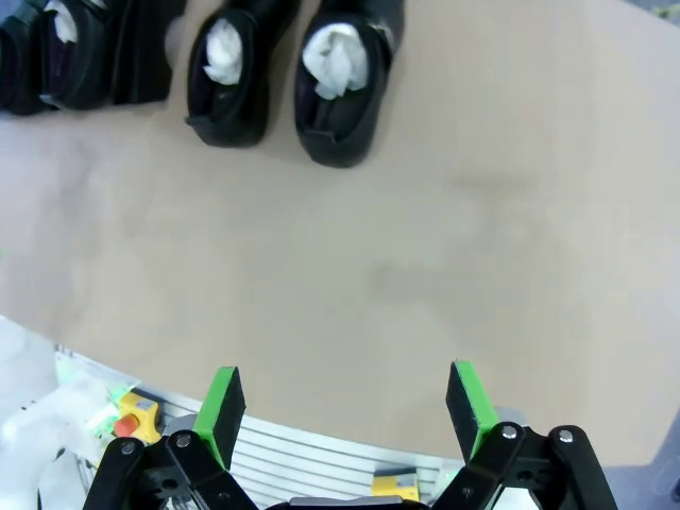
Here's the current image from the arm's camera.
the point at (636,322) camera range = 0.356 m.
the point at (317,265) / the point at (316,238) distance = 0.029 m.
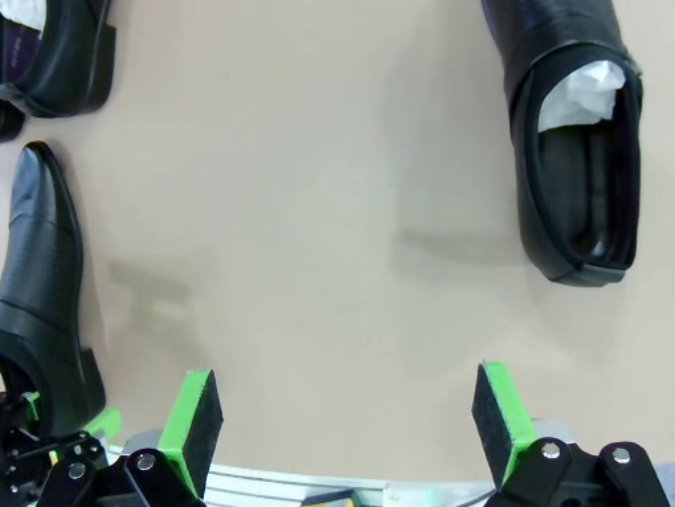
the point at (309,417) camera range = 0.381 m.
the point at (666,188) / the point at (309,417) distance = 0.328 m.
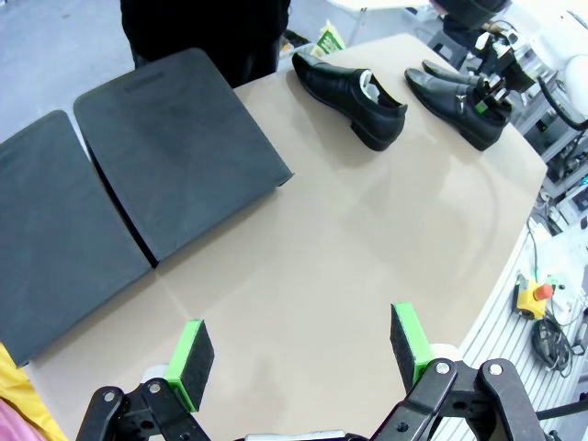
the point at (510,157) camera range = 0.727 m.
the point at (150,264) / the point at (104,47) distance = 2.190 m.
